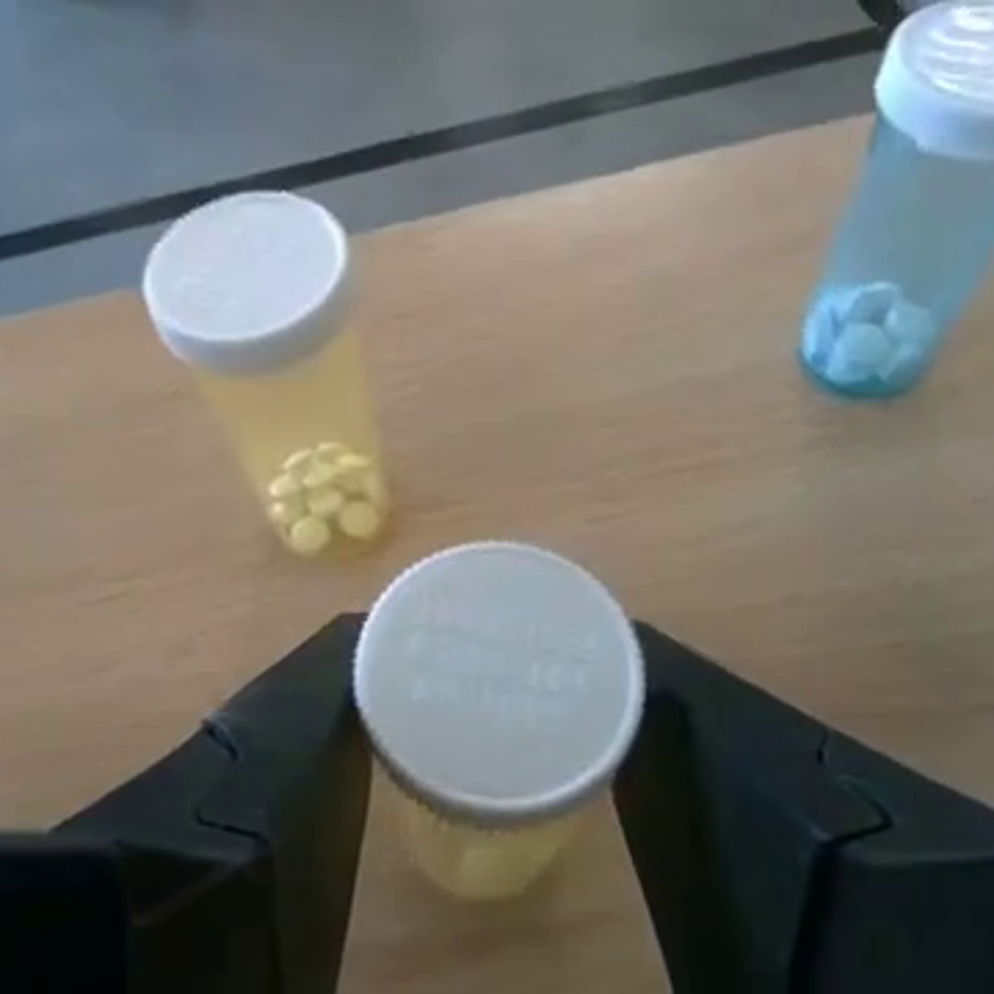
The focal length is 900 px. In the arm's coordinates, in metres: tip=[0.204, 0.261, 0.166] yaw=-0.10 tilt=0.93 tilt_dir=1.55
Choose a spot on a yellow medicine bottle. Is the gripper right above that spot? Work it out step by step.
Yellow medicine bottle: at (244, 266)
Spot straight below the gripper: (509, 756)
Offset right in the picture ~ -0.029 m
Offset up in the picture ~ 0.043 m
Picture right, in the arm's axes = (cos(yaw), sin(yaw)) = (cos(-0.10), sin(-0.10)) = (0.995, -0.100)
Picture up, in the arm's axes = (-sin(yaw), cos(yaw)) = (0.100, 0.995)
Move = offset right * picture right + offset up * picture up = -0.029 * (0.995, -0.100) + 0.043 * (0.100, 0.995) = (-0.025, 0.046) m
New position = tip + move = (0.204, 0.261) + (-0.025, 0.046) = (0.179, 0.307) m
Distance to move = sqrt((-0.025)**2 + 0.046**2) = 0.052 m
Lined up (within 0.02 m)? 0.052 >= 0.02, so no
